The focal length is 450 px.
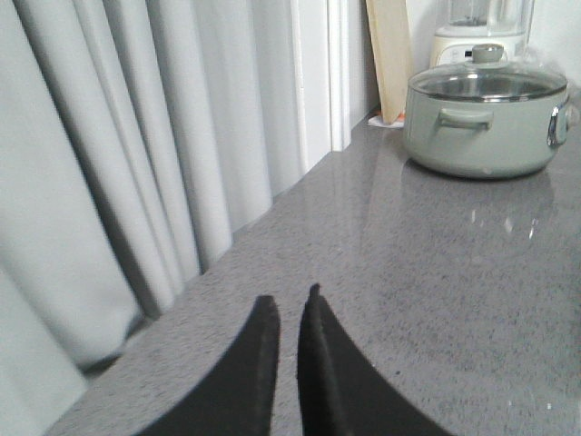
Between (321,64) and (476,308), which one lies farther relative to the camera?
(321,64)

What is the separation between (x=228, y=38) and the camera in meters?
0.55

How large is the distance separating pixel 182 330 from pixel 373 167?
45.5 cm

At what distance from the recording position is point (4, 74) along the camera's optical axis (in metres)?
0.33

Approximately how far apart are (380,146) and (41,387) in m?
0.68

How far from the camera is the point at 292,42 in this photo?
0.69 metres

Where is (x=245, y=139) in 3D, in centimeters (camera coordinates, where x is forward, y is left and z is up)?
(61.3, 6.3, 8.3)

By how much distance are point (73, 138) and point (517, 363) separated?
17.12 inches

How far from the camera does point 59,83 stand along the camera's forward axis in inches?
14.71

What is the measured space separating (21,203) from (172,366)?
0.632 ft

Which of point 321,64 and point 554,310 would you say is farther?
point 321,64

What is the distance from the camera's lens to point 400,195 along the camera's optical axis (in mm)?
682

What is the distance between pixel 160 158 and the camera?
1.580 feet

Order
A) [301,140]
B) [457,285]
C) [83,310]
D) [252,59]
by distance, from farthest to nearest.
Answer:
[301,140] > [252,59] > [457,285] > [83,310]

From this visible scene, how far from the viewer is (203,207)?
1.833ft

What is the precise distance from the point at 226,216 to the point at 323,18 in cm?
39.4

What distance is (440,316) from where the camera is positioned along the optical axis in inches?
17.61

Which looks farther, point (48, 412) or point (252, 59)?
point (252, 59)

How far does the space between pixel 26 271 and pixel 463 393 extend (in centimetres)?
37.5

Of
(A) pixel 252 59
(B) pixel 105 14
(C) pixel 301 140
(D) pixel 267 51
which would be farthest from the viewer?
(C) pixel 301 140

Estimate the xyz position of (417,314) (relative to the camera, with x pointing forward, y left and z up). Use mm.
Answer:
(451, -126, -115)

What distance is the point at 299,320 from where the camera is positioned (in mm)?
460

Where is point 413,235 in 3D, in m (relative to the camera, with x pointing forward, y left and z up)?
(0.582, -0.159, -0.047)
